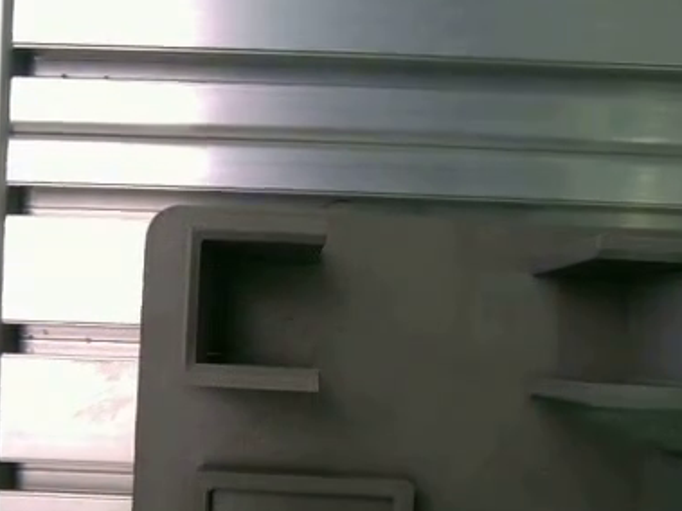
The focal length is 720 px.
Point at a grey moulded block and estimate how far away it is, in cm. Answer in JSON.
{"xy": [646, 306], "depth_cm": 18.7}
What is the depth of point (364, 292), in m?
0.199
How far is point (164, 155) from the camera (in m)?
0.206
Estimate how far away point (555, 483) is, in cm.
19.8
